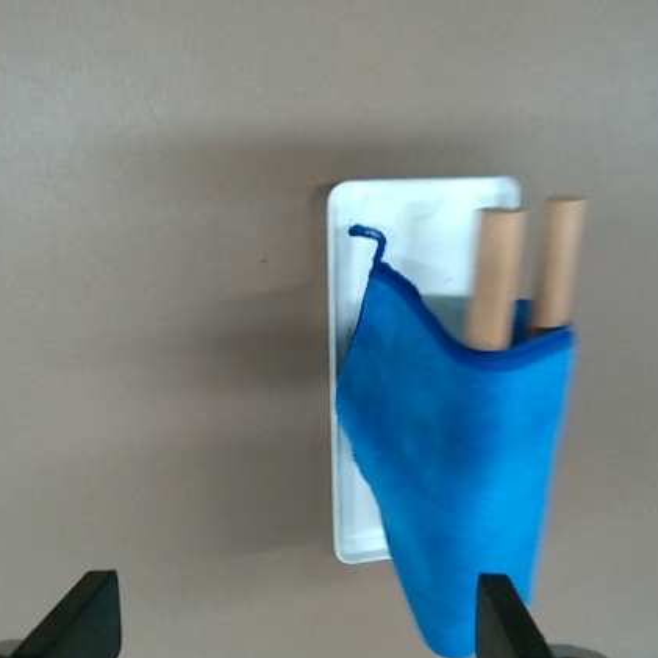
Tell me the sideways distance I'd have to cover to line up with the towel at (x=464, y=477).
6.2 cm right
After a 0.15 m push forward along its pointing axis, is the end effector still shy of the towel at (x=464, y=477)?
No
